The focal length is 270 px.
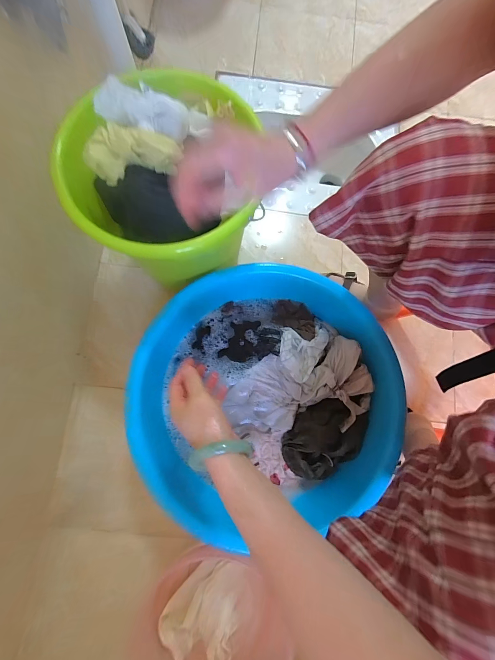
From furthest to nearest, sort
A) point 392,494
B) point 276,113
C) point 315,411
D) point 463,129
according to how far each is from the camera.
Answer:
point 276,113 → point 315,411 → point 392,494 → point 463,129

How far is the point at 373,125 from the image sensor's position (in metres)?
0.290

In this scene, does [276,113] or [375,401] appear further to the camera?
[276,113]

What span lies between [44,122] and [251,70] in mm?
640

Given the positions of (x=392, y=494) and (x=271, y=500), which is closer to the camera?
(x=271, y=500)

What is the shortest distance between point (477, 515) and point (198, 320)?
0.509 m

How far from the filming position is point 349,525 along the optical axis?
1.167ft

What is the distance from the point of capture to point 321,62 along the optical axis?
81.0 centimetres

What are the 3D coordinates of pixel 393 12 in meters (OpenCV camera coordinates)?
(0.472, -1.027, 0.873)

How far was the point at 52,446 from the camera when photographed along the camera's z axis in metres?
0.581

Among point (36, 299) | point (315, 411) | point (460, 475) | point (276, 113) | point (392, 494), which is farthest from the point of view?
point (276, 113)

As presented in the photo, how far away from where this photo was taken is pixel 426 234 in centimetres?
27.0

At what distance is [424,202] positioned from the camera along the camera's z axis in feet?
0.816

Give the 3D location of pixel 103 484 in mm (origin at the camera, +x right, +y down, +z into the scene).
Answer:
(-325, 348, 608)

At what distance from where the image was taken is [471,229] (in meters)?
0.257

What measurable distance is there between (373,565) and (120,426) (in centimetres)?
55.5

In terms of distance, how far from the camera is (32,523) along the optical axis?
0.536m

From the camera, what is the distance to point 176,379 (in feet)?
1.170

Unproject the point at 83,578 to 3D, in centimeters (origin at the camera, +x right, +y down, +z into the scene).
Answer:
(-34.9, 52.8, 57.4)

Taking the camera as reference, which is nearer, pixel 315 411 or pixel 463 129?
pixel 463 129

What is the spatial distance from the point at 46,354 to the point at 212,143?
0.579 m

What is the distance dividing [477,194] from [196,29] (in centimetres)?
108.4

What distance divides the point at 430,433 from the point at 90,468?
0.718 metres
